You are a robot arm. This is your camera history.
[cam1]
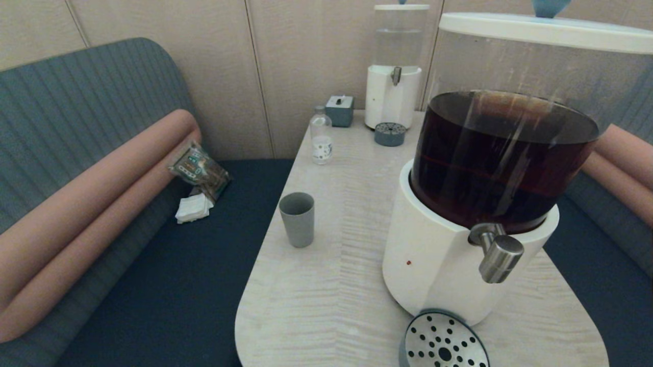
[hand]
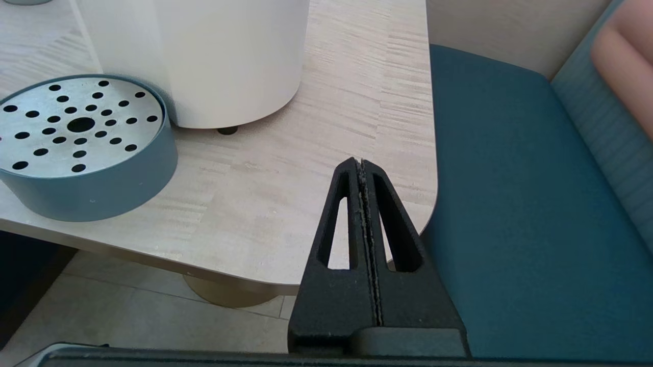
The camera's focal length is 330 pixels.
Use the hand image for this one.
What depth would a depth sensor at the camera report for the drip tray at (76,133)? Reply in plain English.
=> The camera is 22.3cm from the drip tray at (76,133).
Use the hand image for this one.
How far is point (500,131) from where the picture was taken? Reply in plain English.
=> Roughly 84.2cm.
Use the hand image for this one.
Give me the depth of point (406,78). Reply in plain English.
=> Its depth is about 42.1cm.
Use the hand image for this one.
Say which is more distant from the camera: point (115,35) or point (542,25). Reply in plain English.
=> Point (542,25) is further away.
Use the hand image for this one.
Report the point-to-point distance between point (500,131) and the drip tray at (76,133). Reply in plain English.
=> I get 88.0cm.
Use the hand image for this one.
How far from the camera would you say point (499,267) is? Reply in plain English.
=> 58.0cm.
